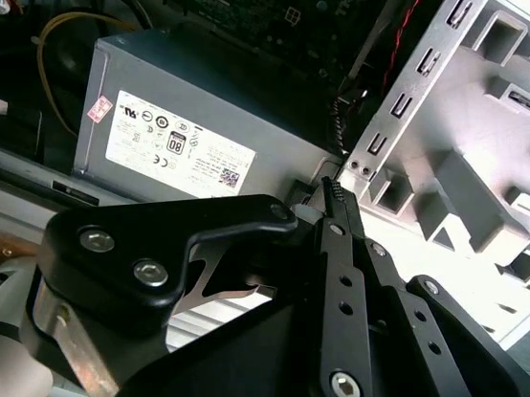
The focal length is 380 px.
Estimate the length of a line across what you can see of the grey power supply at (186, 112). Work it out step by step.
Real span: about 15.6 cm
Edges: (83, 114), (326, 110)
Span in pixels = sqrt((326 - 83)^2 + (114 - 110)^2) = 243 px
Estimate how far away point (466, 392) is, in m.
0.076
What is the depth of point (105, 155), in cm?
21.5
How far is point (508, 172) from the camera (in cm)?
37.1
